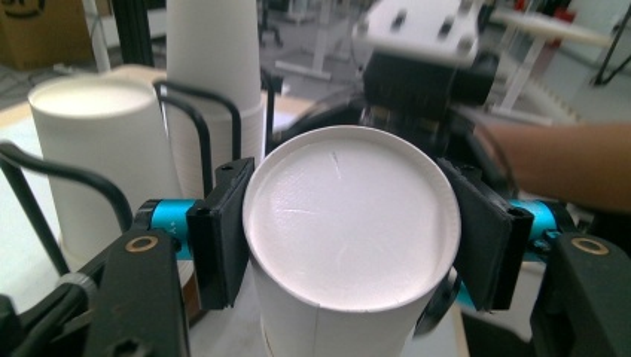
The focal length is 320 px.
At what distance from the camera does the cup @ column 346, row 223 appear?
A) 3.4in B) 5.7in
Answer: A
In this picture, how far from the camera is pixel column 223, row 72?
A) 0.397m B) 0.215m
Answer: B
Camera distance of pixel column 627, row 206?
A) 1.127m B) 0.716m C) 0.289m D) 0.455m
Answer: C
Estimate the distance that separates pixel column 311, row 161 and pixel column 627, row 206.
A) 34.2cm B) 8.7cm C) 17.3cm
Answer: A
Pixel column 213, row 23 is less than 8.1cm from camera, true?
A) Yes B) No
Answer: B
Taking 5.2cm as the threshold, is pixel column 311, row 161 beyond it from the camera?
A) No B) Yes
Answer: B
